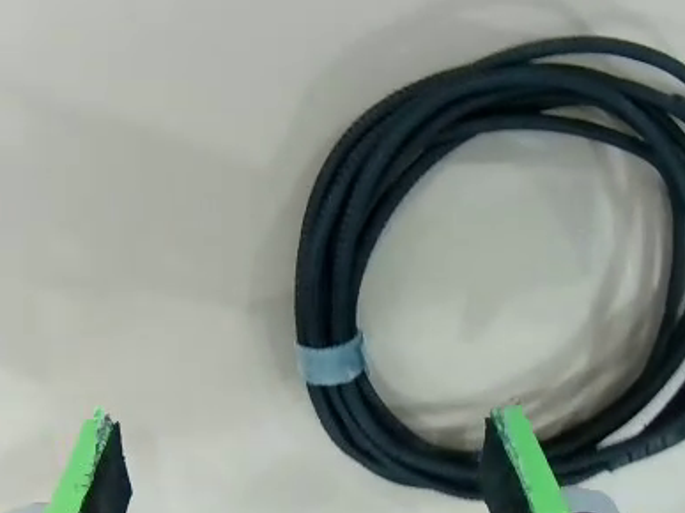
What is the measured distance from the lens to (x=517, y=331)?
7.41 inches

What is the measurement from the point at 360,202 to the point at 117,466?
86 millimetres

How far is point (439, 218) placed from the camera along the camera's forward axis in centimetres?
17.4

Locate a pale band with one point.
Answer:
(333, 361)

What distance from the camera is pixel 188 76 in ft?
0.501

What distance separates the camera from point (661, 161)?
0.167m

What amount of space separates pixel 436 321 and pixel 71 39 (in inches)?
4.94

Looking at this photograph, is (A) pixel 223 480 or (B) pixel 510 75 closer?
(B) pixel 510 75

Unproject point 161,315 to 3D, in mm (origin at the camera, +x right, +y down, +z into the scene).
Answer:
(-49, 16, 170)

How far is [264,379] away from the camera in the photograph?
0.591ft

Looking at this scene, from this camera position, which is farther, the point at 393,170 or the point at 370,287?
the point at 370,287

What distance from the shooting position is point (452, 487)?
191 millimetres

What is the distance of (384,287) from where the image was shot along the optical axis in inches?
6.98

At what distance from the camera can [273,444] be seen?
187 millimetres

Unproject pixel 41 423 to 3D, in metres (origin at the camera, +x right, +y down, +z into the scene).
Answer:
(-0.090, 0.050, 0.174)

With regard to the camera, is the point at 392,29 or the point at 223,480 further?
the point at 223,480

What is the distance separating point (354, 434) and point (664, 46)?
147mm
